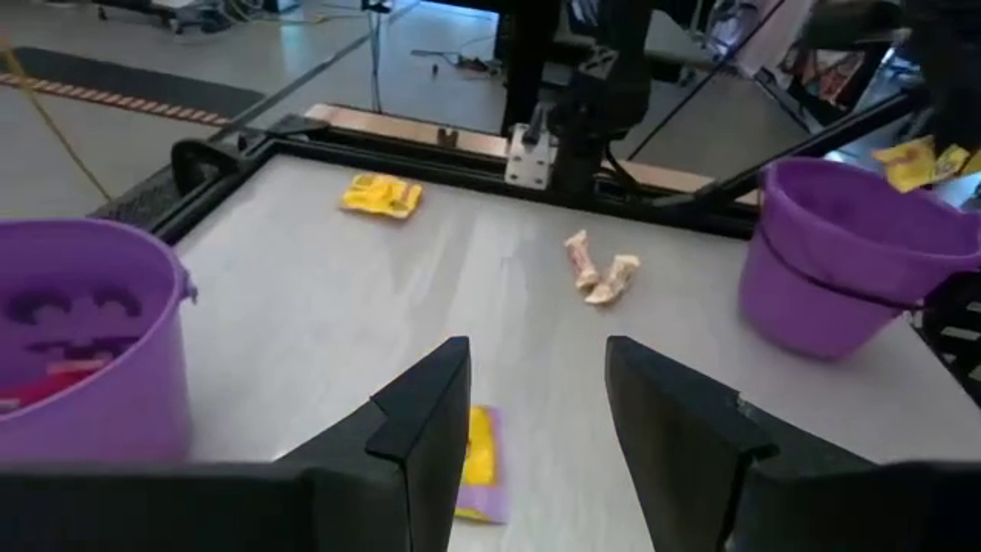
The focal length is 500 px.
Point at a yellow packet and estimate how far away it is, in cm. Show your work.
Location: (379, 193)
Edges: (349, 189), (418, 201)
Span in the image = √((418 - 349)² + (201 - 189)²) = 70 px
Real span ≈ 7.6 cm
Depth = focal length × real span / span in the image = 500 × 7.6 / 70 = 54.3 cm
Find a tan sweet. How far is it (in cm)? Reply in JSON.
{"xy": [577, 246], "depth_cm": 50.6}
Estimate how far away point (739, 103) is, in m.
3.949
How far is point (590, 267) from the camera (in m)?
0.479
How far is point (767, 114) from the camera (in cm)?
383.0
